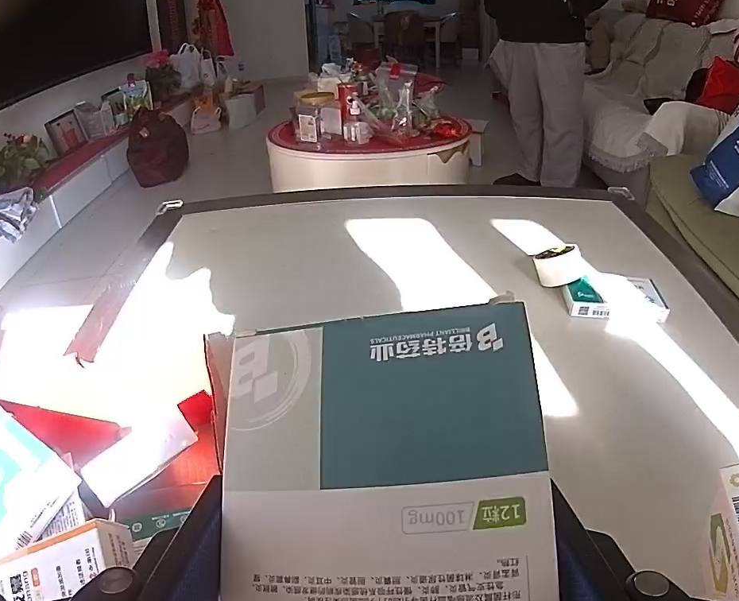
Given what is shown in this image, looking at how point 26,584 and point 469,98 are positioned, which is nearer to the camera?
point 26,584

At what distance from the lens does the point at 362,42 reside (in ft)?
18.045

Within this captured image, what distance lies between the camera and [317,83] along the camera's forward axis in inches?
67.66

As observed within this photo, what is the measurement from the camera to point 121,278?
0.538m

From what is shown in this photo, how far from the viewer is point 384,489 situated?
0.301 ft

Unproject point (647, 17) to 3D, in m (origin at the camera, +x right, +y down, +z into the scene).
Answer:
(1.616, -1.744, 2.203)

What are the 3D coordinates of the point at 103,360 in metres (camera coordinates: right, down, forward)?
(-0.255, 0.052, 0.415)

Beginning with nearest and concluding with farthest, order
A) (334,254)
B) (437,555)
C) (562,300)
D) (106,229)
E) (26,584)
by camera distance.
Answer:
(437,555), (26,584), (562,300), (334,254), (106,229)

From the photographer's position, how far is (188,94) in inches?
128.87

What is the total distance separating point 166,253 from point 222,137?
2853mm

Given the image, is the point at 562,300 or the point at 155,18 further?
the point at 155,18

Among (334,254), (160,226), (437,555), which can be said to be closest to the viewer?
(437,555)

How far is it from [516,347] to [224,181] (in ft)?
8.194

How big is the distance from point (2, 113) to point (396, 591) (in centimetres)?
249.8

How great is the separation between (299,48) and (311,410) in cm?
536.7

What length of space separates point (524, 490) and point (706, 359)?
41.7cm

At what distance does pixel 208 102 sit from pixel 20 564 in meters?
3.703

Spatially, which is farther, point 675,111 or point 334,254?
point 675,111

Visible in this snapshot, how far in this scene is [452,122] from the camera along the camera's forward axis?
1.822 meters

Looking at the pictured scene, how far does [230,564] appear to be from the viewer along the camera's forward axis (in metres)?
0.089

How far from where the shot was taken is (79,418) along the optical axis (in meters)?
0.296

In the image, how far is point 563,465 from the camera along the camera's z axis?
1.002 ft

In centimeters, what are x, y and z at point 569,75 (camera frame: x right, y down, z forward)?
(73.8, -86.9, 159.1)
